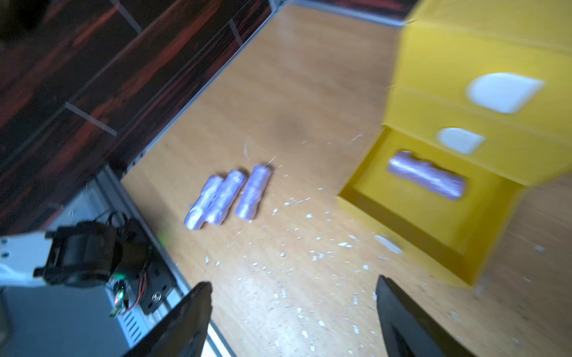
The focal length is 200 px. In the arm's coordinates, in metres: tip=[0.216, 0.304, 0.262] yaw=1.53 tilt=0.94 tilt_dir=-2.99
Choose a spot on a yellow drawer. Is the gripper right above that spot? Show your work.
Yellow drawer: pixel (517, 153)
Spot straight below the gripper: (330, 284)
Gap right in the picture ≈ 0.218 m
Gap up in the picture ≈ 0.123 m
Picture right, in the arm's axes = (cos(yaw), sin(yaw)) = (cos(1.53), sin(1.53)) = (0.041, 0.999)
Picture up, in the arm's axes = (-sin(yaw), cos(yaw)) = (-0.999, 0.041)
Move = gap right × picture right + gap up × picture up = 0.218 × (0.041, 0.999) + 0.123 × (-0.999, 0.041) = (-0.114, 0.223) m
New position = tip + move = (0.216, 0.304) + (-0.114, 0.223) = (0.102, 0.527) m
Length of the move = √((-0.114)² + 0.223²) = 0.250 m
Lined up (within 0.02 m)? 0.250 ≥ 0.02, so no
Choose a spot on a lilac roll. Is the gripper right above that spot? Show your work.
Lilac roll: pixel (439, 181)
Spot straight below the gripper: (330, 284)
Gap right in the picture ≈ 0.174 m
Gap up in the picture ≈ 0.131 m
Picture right, in the arm's axes = (cos(yaw), sin(yaw)) = (cos(1.53), sin(1.53)) = (0.041, 0.999)
Picture up, in the arm's axes = (-sin(yaw), cos(yaw)) = (-0.999, 0.041)
Move = gap right × picture right + gap up × picture up = 0.174 × (0.041, 0.999) + 0.131 × (-0.999, 0.041) = (-0.124, 0.179) m
New position = tip + move = (0.216, 0.304) + (-0.124, 0.179) = (0.092, 0.483) m
Length of the move = √((-0.124)² + 0.179²) = 0.218 m
Lined up (within 0.02 m)? 0.218 ≥ 0.02, so no
